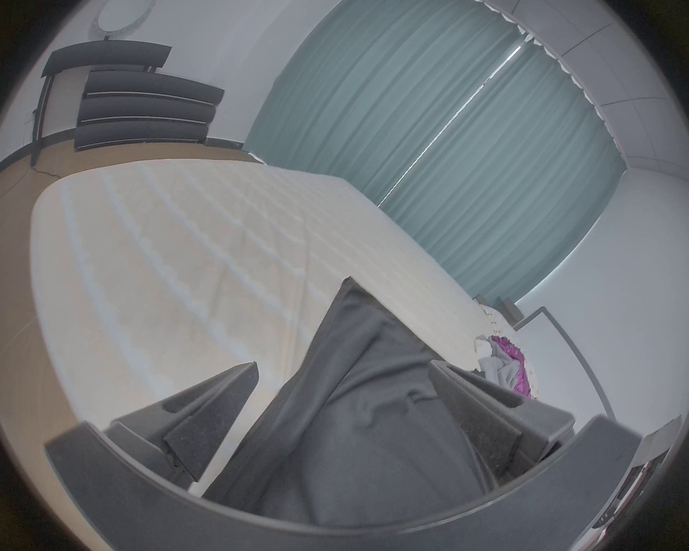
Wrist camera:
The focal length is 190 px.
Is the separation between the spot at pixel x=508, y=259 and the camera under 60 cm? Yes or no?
No.
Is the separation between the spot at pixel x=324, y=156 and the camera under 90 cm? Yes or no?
No.
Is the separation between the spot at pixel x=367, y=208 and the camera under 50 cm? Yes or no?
No.
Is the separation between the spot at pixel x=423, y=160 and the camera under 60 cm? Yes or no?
No.
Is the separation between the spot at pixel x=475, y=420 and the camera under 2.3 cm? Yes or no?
No.
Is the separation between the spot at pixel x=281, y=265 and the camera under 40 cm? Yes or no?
Yes.
